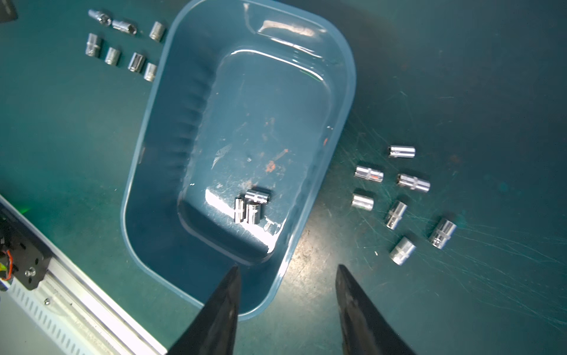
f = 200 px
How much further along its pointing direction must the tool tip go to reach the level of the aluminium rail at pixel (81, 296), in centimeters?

About 12.6 cm.

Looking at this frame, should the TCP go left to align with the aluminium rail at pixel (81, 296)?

Yes.

